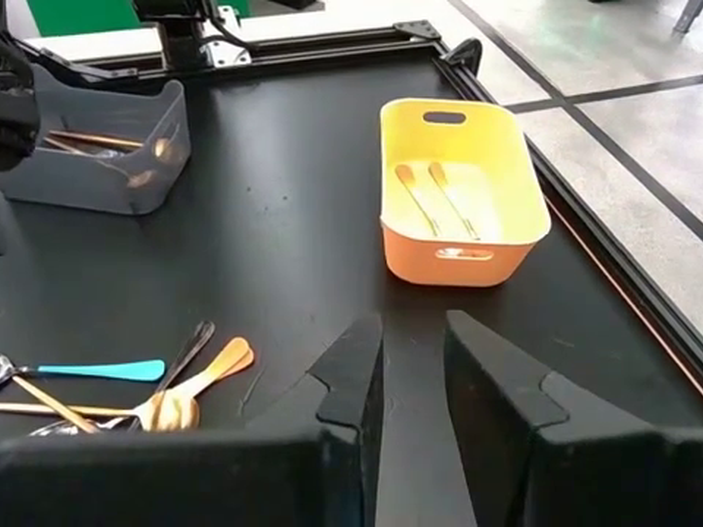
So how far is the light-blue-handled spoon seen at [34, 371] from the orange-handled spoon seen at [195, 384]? 13.7 cm
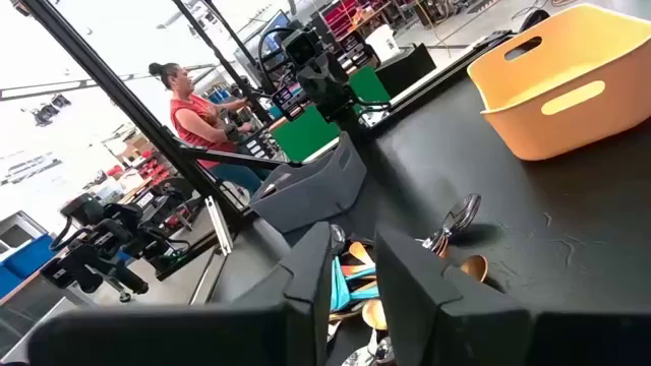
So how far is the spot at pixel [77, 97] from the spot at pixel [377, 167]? 388.8 cm
